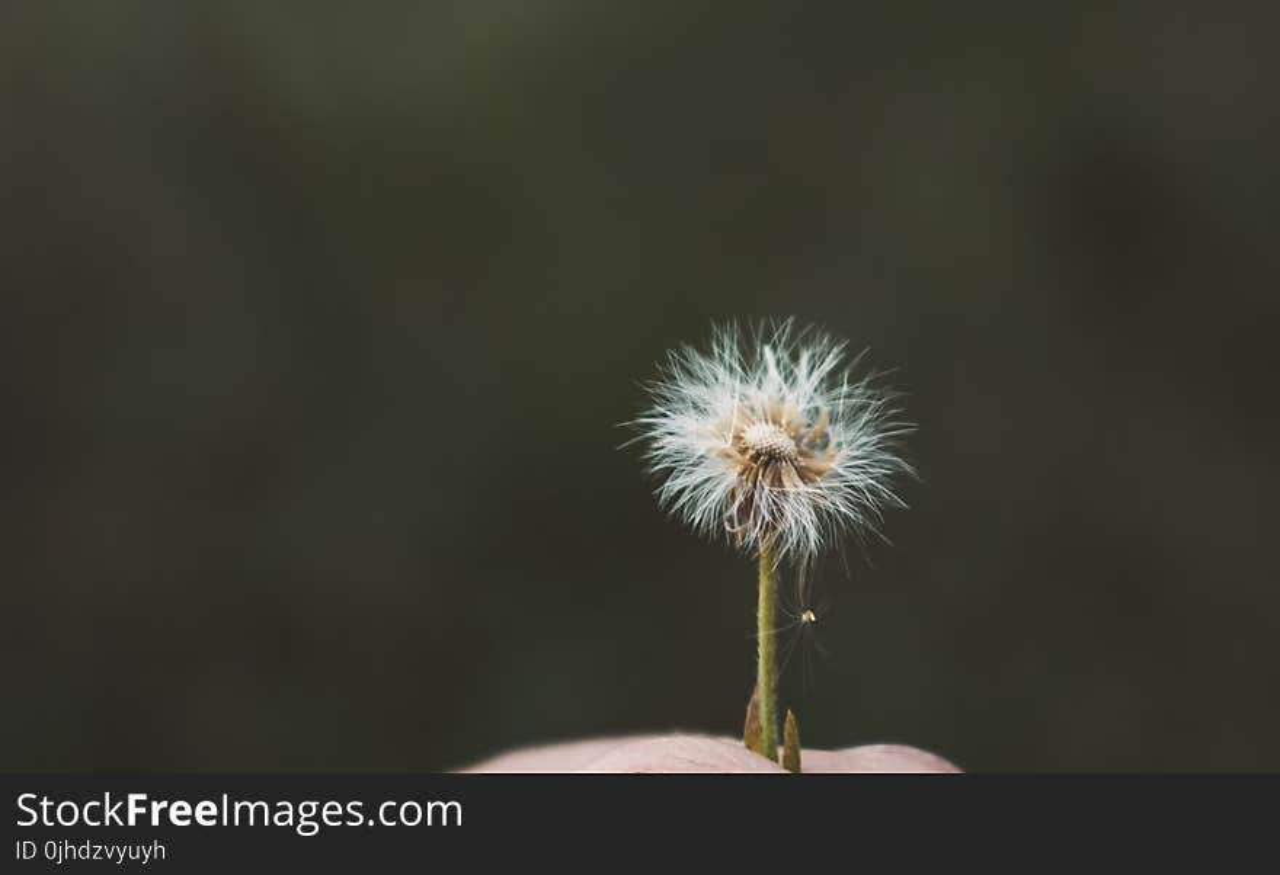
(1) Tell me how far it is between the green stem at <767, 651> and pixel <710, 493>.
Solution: Estimated: 26 millimeters.
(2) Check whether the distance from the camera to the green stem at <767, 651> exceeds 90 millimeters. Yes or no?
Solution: yes
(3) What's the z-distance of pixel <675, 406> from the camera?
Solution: Approximately 205 millimeters.
